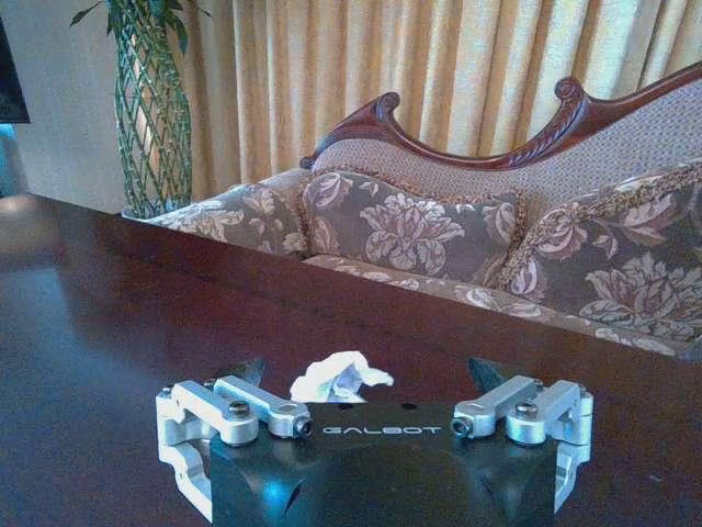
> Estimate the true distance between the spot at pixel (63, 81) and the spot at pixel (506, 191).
228cm
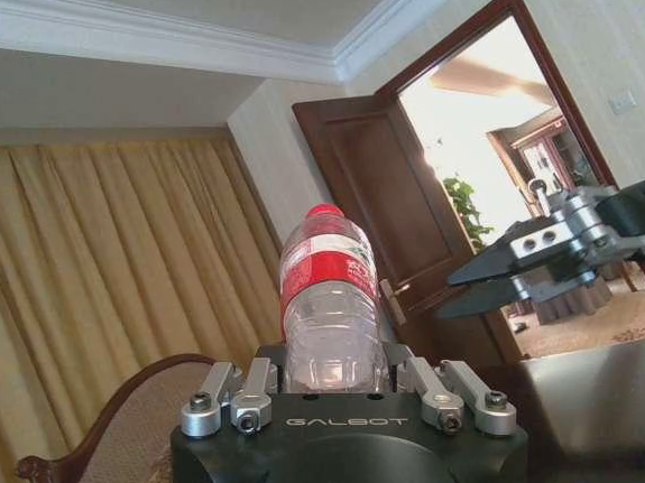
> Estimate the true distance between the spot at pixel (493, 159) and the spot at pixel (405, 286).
126cm
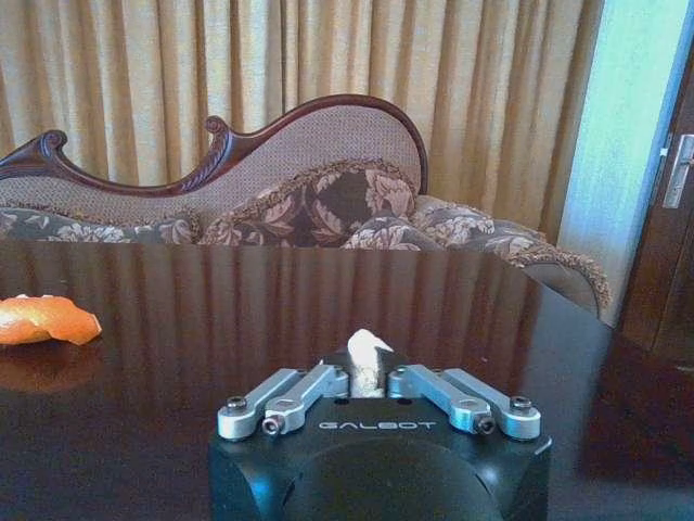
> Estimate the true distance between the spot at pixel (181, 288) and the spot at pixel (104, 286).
6cm
